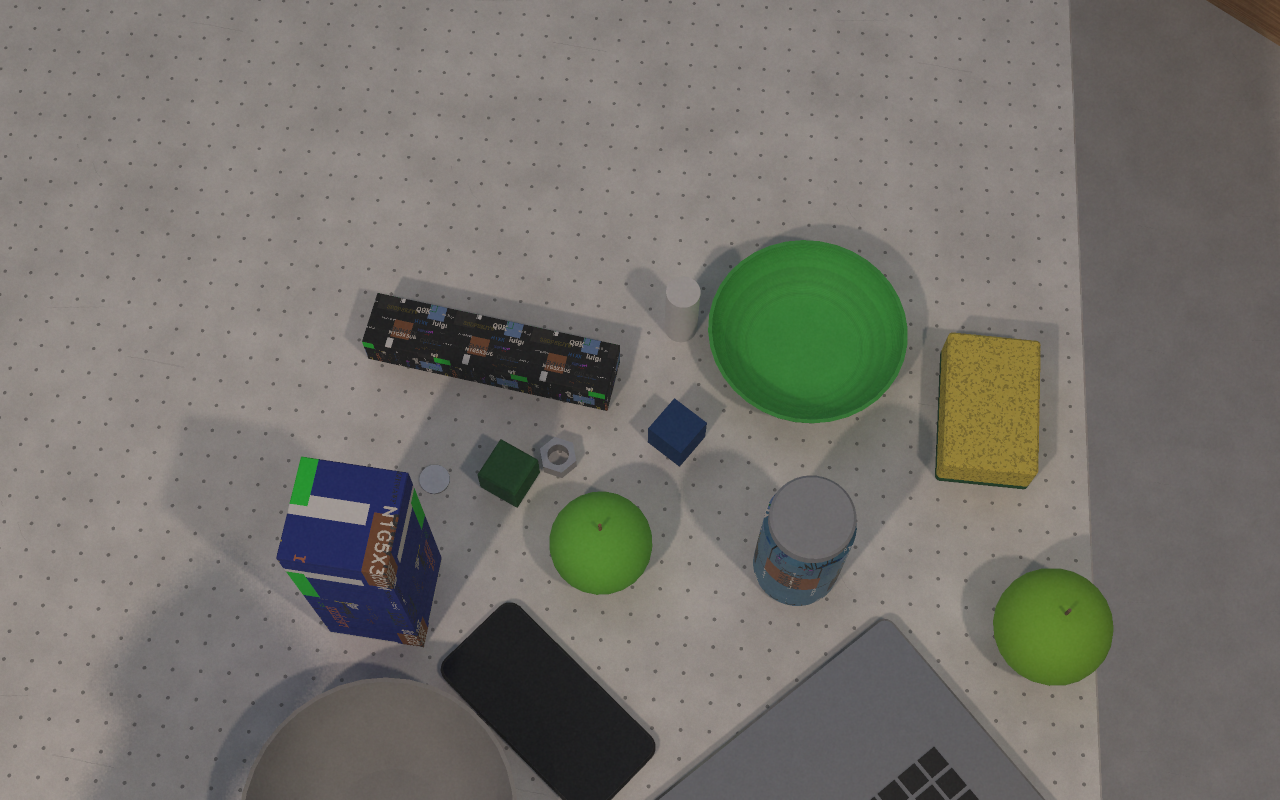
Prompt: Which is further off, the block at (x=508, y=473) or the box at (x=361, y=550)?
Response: The block

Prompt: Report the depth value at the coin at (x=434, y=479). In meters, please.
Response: 1.26 m

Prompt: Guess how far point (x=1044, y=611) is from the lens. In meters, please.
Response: 1.15 m

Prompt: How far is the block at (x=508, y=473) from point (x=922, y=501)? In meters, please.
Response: 0.32 m

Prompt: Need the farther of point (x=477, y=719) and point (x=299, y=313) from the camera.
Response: Point (x=299, y=313)

